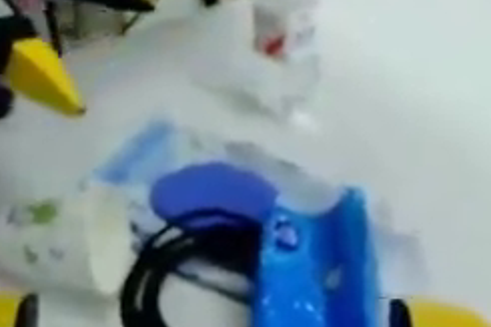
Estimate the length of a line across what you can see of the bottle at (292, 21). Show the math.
Real span ≈ 5.6 cm
Endpoints: (253, 22), (315, 21)
Span in the image = √((315 - 253)² + (22 - 21)²) = 62 px
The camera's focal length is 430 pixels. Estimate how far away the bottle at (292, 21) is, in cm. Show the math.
Depth = focal length · real span / span in the image = 430 · 5.6 / 62 = 38.8 cm
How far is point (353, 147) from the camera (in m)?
0.368
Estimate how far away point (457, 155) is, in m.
0.342
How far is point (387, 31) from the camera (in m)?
0.557
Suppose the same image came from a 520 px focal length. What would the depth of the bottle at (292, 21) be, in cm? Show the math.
Depth = focal length · real span / span in the image = 520 · 5.6 / 62 = 47.0 cm
